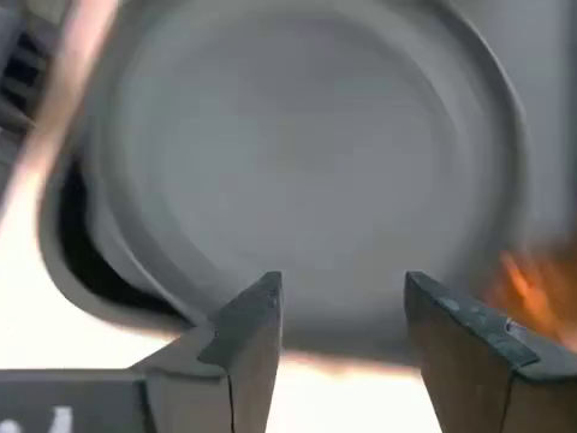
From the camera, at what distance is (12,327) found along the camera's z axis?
198mm

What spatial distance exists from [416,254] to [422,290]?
147 millimetres

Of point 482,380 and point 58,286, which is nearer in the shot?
point 482,380

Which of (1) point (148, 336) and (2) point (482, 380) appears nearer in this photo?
(2) point (482, 380)

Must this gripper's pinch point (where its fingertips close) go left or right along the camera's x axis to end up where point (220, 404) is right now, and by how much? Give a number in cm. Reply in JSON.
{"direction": "left", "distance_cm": 2.7}

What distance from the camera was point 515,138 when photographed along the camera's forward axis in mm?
255

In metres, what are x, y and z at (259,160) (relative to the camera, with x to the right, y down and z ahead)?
(-0.017, -0.033, 0.234)

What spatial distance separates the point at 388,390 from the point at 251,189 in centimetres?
13.9

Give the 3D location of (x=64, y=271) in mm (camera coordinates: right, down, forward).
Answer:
(-112, 27, 201)

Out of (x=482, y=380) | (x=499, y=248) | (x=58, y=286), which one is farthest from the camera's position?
(x=499, y=248)

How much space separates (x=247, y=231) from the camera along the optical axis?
22.1 centimetres

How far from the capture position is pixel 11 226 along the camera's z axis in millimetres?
210

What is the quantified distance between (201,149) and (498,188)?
19.0 cm

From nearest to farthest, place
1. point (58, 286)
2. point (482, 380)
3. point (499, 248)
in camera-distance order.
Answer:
1. point (482, 380)
2. point (58, 286)
3. point (499, 248)

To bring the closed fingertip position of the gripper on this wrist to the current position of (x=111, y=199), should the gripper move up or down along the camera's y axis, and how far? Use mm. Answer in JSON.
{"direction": "up", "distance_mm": 29}

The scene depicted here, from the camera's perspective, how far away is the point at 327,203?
9.17 inches

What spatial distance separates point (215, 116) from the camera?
23.5 centimetres

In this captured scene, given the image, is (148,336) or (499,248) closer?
(148,336)

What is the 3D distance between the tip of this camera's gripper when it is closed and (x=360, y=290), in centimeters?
11.6

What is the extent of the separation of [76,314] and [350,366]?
0.483 ft

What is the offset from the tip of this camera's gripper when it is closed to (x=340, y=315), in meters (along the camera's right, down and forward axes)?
(0.012, 0.035, 0.106)

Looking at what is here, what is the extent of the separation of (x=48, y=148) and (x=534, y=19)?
363 mm

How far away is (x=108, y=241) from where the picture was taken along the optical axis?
213 mm

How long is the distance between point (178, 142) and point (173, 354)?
0.182 m

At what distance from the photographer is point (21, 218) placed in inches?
8.32

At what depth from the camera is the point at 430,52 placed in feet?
0.874

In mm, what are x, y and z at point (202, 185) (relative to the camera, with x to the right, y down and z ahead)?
(-48, -17, 224)
